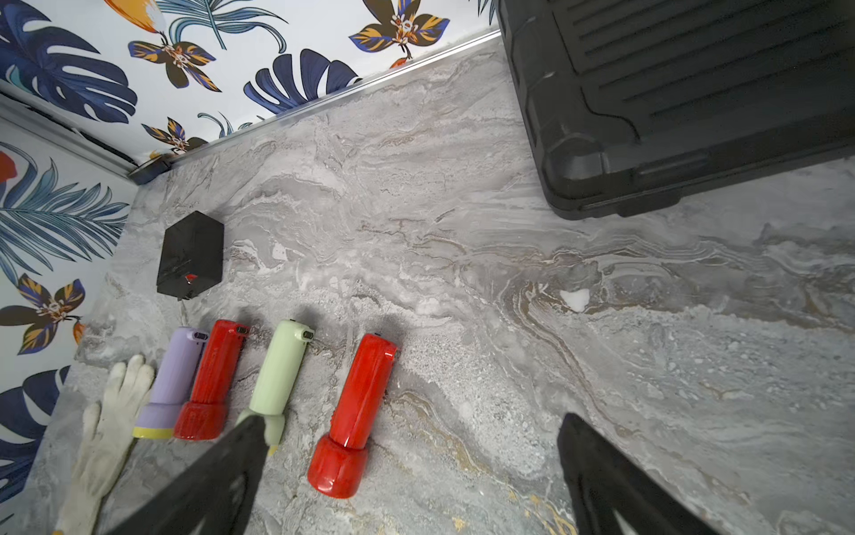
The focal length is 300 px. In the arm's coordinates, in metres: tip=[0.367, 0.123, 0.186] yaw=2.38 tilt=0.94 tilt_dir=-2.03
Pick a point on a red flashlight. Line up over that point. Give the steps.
Red flashlight: at (339, 459)
Where the gripper would land: (496, 417)
Offset right in the picture ≈ -0.124 m
Offset up in the picture ≈ -0.031 m
Picture right, in the arm's axes = (cos(yaw), sin(yaw)) = (cos(2.38), sin(2.38)) = (-0.724, 0.690)
Picture up, in the arm's axes = (-sin(yaw), cos(yaw)) = (-0.690, -0.724)
Move = offset right · picture right + offset up · picture up = -0.124 · (-0.724, 0.690) + (-0.031) · (-0.690, -0.724) = (0.111, -0.063) m
Target = tip + move = (0.367, 0.123) + (0.111, -0.063) = (0.478, 0.060) m
Length of the move = √(0.111² + (-0.063)²) = 0.128 m
Lined up to begin with (within 0.02 m)? 0.128 ≥ 0.02, so no
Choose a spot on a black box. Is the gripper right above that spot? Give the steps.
Black box: at (191, 253)
Where the gripper would land: (496, 417)
Offset right in the picture ≈ -0.388 m
Offset up in the picture ≈ 0.182 m
Picture right, in the arm's axes = (cos(yaw), sin(yaw)) = (cos(2.38), sin(2.38)) = (-0.724, 0.690)
Picture up, in the arm's axes = (-sin(yaw), cos(yaw)) = (-0.690, -0.724)
Move = offset right · picture right + offset up · picture up = -0.388 · (-0.724, 0.690) + 0.182 · (-0.690, -0.724) = (0.155, -0.399) m
Target = tip + move = (0.367, 0.123) + (0.155, -0.399) = (0.522, -0.276) m
Length of the move = √(0.155² + (-0.399)²) = 0.428 m
Lined up (within 0.02 m)? 0.428 ≥ 0.02, so no
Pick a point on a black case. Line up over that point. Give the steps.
Black case: at (675, 97)
Where the gripper would land: (496, 417)
Offset right in the picture ≈ 0.142 m
Offset up in the picture ≈ 0.178 m
Picture right, in the arm's axes = (cos(yaw), sin(yaw)) = (cos(2.38), sin(2.38)) = (-0.724, 0.690)
Picture up, in the arm's axes = (-sin(yaw), cos(yaw)) = (-0.690, -0.724)
Move = offset right · picture right + offset up · picture up = 0.142 · (-0.724, 0.690) + 0.178 · (-0.690, -0.724) = (-0.226, -0.031) m
Target = tip + move = (0.367, 0.123) + (-0.226, -0.031) = (0.141, 0.092) m
Length of the move = √((-0.226)² + (-0.031)²) = 0.228 m
Lined up to begin with (within 0.02 m)? 0.228 ≥ 0.02, so no
